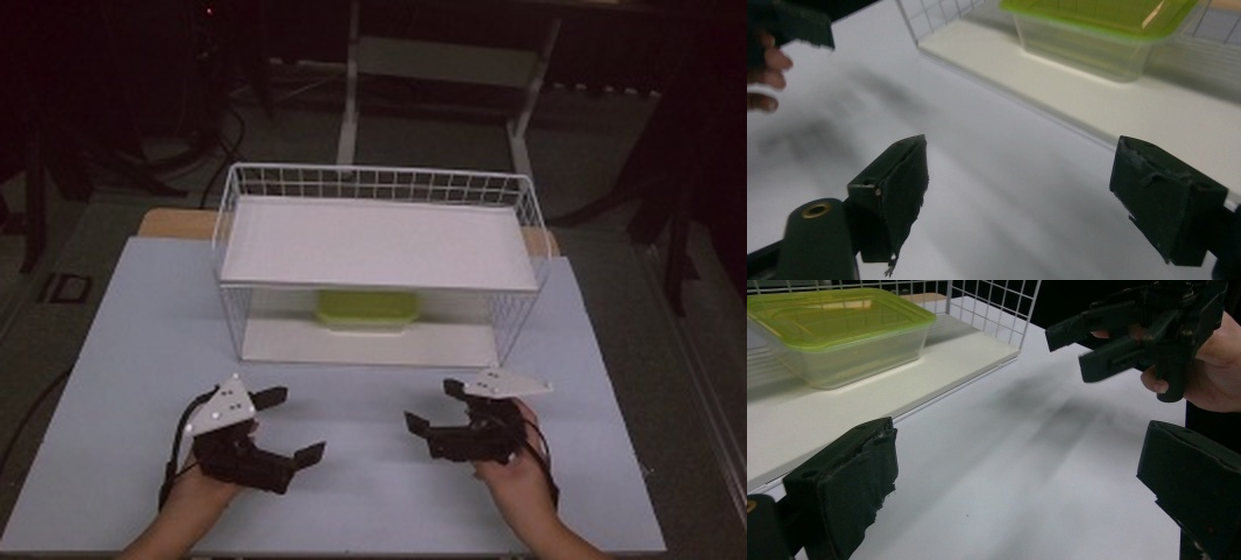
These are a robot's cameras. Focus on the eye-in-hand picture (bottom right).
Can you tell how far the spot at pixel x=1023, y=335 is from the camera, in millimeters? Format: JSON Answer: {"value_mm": 392}
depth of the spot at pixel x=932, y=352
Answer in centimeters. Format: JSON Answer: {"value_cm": 32.3}
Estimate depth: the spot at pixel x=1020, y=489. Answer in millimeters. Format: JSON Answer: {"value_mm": 210}
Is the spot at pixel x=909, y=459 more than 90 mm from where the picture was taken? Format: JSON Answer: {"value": true}
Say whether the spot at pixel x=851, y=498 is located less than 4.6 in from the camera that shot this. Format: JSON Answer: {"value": true}
